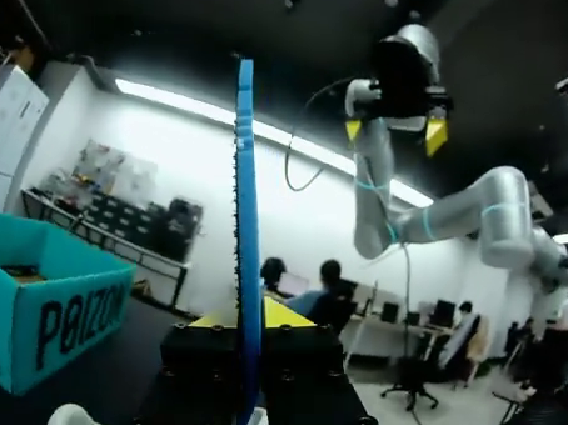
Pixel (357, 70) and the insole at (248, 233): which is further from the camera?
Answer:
That would be pixel (357, 70).
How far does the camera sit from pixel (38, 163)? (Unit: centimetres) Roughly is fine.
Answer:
Its depth is about 216 cm.
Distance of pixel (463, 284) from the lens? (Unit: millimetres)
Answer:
I'd say 3962 mm.
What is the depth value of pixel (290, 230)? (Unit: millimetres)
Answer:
3321 mm, roughly.
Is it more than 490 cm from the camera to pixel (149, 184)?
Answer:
nope
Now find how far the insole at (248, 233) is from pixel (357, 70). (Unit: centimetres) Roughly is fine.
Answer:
About 312 cm, straight-line.
